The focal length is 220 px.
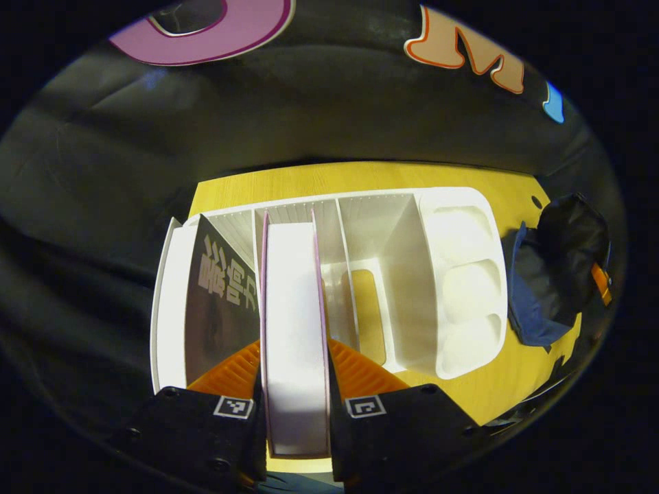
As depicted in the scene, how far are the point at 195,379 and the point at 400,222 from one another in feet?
0.89

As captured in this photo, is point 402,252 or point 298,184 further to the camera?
point 298,184

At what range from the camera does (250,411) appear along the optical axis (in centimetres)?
5.5

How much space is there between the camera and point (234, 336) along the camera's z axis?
0.559 ft

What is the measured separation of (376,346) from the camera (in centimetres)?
33.1

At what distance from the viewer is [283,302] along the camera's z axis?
0.12 metres

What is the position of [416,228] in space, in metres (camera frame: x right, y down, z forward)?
(0.095, -0.022, 0.225)

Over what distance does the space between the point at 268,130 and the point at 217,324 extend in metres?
0.35

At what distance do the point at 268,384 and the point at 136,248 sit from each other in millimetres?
564

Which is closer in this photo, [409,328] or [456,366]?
[456,366]

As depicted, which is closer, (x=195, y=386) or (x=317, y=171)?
(x=195, y=386)

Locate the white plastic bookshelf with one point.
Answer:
[338, 274]

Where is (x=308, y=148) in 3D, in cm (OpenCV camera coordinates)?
(-3.5, -22.4, 39.9)

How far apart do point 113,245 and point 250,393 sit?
1.799ft

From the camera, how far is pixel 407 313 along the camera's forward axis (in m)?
0.27

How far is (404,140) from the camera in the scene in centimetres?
38.5

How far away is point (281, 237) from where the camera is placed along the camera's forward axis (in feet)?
0.46

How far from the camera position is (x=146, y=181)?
33.7 cm

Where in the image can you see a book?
(296, 329)
